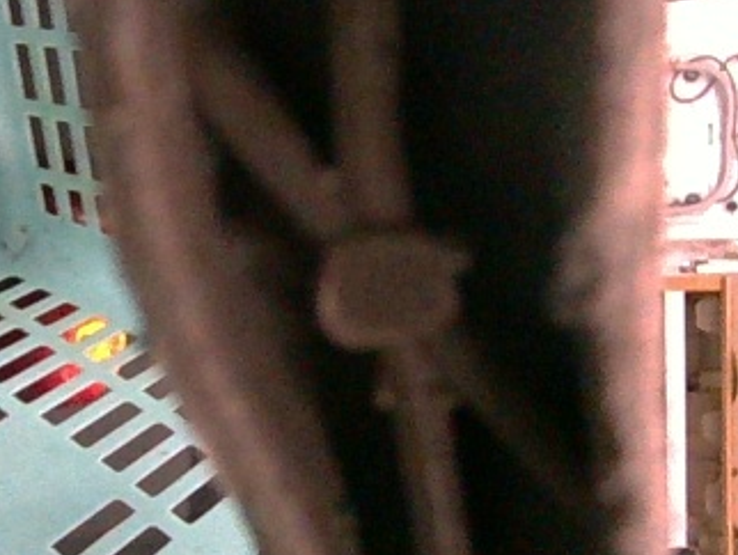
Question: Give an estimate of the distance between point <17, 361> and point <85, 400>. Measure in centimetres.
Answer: Around 3.2 centimeters.

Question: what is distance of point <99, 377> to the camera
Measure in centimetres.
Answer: Around 29.5 centimeters.

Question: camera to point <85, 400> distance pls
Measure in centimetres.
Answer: Around 28.7 centimeters.

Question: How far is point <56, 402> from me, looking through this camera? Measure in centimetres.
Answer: Around 28.6 centimeters.

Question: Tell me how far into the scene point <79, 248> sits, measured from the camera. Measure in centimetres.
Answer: Around 32.9 centimeters.

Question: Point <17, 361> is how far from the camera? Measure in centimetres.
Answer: Around 29.9 centimeters.

